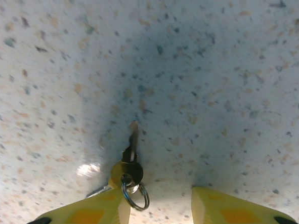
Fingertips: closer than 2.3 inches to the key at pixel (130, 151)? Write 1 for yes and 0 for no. 1
